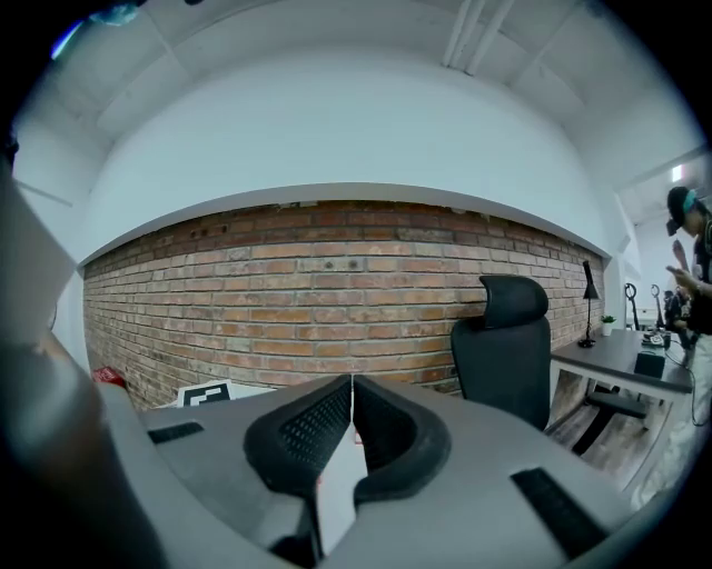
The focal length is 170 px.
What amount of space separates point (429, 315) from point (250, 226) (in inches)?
29.32

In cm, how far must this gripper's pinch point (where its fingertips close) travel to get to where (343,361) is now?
48.4

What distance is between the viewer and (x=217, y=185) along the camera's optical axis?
434mm

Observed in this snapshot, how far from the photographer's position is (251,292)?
0.550m

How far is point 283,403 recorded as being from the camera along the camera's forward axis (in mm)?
66

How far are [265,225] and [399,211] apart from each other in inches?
19.92

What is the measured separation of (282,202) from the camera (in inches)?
20.65

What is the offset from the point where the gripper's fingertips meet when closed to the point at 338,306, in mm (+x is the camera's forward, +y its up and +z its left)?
(453, -7, 52)

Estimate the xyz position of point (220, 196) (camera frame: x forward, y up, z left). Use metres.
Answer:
(0.432, 0.310, 0.453)

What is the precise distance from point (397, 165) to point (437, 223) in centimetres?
26.6

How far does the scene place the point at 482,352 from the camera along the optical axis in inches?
15.80

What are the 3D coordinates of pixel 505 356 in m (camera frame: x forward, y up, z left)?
(0.396, -0.208, -0.458)

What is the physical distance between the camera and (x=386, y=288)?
1.862 feet

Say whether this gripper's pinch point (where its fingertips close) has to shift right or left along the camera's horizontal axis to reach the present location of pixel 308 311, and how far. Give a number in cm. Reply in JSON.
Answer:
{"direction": "left", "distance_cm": 15.4}

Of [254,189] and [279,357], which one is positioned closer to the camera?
[254,189]

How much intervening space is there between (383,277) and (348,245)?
0.535 feet

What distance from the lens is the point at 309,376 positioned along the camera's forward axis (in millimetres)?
539

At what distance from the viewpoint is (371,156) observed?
45.5 cm

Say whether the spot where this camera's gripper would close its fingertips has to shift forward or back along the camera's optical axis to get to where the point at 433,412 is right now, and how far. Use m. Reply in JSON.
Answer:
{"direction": "back", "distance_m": 0.048}

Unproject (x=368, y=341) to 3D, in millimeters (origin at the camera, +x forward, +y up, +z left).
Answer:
(555, -181, -42)

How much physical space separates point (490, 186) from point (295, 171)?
68.0 cm

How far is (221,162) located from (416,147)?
0.711 meters

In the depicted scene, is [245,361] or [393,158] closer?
[393,158]

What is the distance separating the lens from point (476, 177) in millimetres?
465
